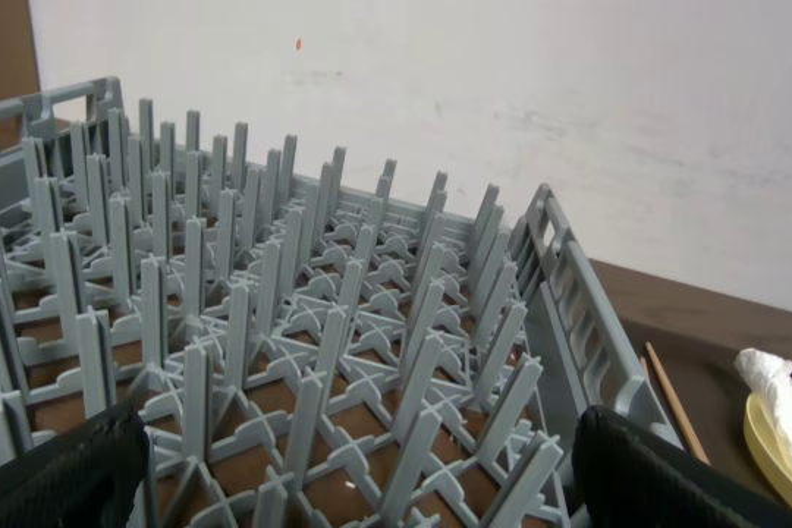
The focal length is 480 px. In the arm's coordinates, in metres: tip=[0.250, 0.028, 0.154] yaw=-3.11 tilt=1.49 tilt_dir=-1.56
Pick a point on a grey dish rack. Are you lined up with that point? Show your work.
Grey dish rack: at (395, 317)
Where the gripper would land if lowered vertically: below the image
Offset right in the image: about 0.067 m
Offset up in the image: about 0.252 m
Image right, in the arm's axes = (cos(yaw), sin(yaw)) = (cos(-3.11), sin(-3.11)) = (-1.000, -0.032)
Image up, in the arm's axes = (-sin(yaw), cos(yaw)) = (0.032, -1.000)
Move = offset right * image right + offset up * image up = 0.067 * (-1.000, -0.032) + 0.252 * (0.032, -1.000) = (-0.059, -0.254) m
New position = tip + move = (0.250, 0.028) + (-0.059, -0.254) = (0.191, -0.226) m
Distance to move = sqrt((-0.059)^2 + (-0.254)^2) = 0.261 m
Lined up (within 0.02 m)? 0.261 >= 0.02, so no
